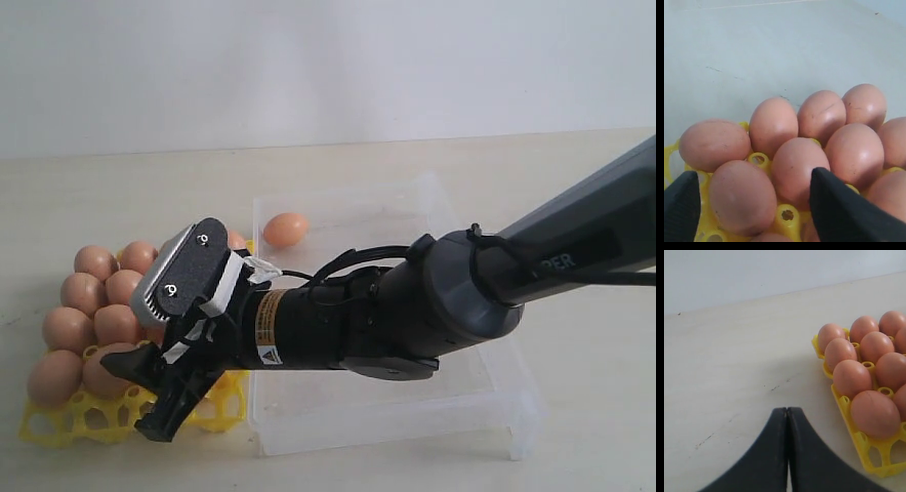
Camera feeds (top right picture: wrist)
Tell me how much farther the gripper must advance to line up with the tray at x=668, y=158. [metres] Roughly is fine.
Still 0.09 metres.
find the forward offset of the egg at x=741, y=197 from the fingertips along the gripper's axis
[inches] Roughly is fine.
About 1 inch along the axis.
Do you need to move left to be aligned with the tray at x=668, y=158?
Yep.
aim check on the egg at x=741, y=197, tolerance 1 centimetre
Nope.
